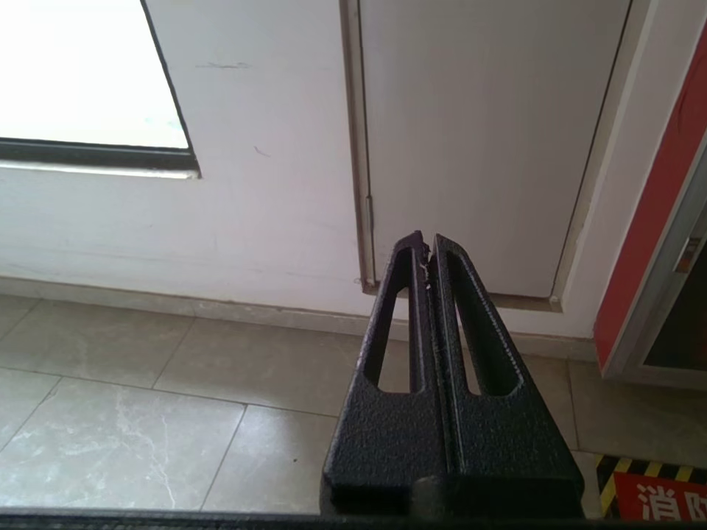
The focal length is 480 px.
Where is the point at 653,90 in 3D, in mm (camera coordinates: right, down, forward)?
(574, -333, 877)

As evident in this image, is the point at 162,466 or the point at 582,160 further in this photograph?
the point at 162,466

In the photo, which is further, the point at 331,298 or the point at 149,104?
the point at 331,298

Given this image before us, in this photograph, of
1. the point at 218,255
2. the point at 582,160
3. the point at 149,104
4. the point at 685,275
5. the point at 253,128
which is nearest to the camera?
the point at 685,275

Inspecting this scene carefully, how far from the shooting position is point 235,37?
3.312 feet

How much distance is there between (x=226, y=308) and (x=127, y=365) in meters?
0.339

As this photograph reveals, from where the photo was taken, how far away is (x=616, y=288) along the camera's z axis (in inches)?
43.89

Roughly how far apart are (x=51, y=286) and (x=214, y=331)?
634 millimetres

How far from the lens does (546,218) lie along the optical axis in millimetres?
1149

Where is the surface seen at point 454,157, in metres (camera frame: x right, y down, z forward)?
(0.235, -0.251, 1.102)

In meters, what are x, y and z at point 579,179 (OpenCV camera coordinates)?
(0.519, -0.195, 1.063)

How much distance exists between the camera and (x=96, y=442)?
1332mm

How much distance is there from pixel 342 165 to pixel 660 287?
0.746m

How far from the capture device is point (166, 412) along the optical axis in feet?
4.539

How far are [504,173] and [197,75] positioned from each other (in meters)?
0.723

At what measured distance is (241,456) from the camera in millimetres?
1261

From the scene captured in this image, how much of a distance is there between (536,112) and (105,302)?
1511mm

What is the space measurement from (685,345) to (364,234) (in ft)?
2.677

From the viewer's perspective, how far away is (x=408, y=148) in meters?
1.115

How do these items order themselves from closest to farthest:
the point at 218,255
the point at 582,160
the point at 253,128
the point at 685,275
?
the point at 685,275 < the point at 582,160 < the point at 253,128 < the point at 218,255

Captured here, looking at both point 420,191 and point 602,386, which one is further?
point 602,386

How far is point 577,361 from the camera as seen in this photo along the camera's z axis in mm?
1367

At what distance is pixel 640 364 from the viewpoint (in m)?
1.094
